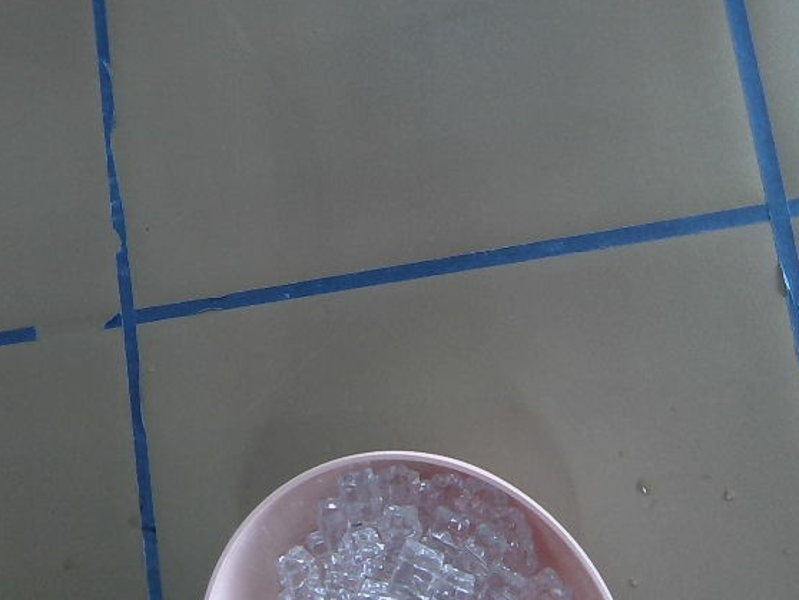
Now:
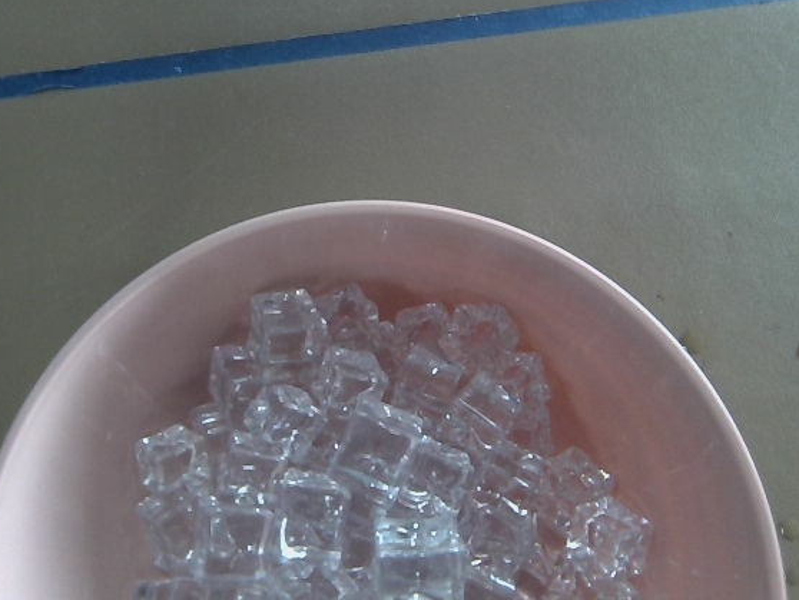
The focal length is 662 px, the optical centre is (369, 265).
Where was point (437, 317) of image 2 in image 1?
[455, 483]
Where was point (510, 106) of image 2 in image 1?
[511, 317]
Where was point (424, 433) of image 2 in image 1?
[446, 562]
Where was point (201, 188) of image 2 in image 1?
[306, 376]
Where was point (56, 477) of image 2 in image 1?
[234, 590]
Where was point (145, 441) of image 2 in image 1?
[281, 560]
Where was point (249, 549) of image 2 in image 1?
out of view
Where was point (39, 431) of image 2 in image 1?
[225, 572]
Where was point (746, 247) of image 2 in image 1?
[685, 417]
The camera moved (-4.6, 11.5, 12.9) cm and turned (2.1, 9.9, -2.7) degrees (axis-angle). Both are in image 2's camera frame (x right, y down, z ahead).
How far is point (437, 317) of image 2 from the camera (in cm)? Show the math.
Same point in image 1: (455, 483)
Lens distortion: small
Corrected for the turn = (455, 483) rotated by (-2.1, -9.9, 2.7) degrees = (330, 510)
Shift in y = 510 − 317 = 193 px
Pixels from centre = 510 − 265 = 245 px
Depth = (focal length × move down − pixels from centre × move ahead) ÷ shift = (662 × 11.5 − 245 × 12.9) ÷ 193 = (7613 − 3160.5) ÷ 193 = 4452.5 ÷ 193 = 23.1 cm
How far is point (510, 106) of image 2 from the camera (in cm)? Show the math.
Same point in image 1: (511, 317)
Lens distortion: small
Corrected for the turn = (511, 317) rotated by (-2.1, -9.9, 2.7) degrees = (392, 344)
Shift in y = 344 − 106 = 238 px
Pixels from centre = 344 − 265 = 79 px
Depth = (focal length × move down − pixels from centre × move ahead) ÷ shift = (662 × 11.5 − 79 × 12.9) ÷ 238 = (7613 − 1019.1) ÷ 238 = 6593.9 ÷ 238 = 27.7 cm
